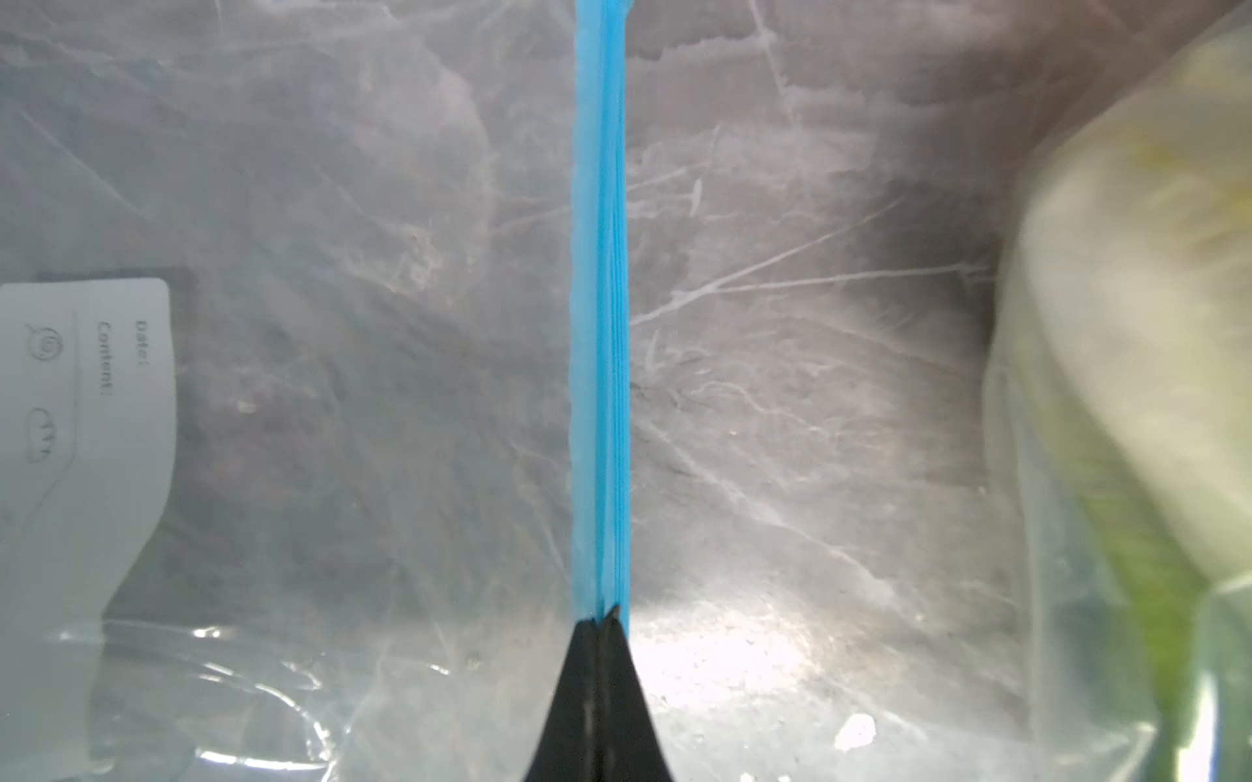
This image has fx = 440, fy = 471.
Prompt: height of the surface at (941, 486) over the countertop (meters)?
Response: 0.000 metres

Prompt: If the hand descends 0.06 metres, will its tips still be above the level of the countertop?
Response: No

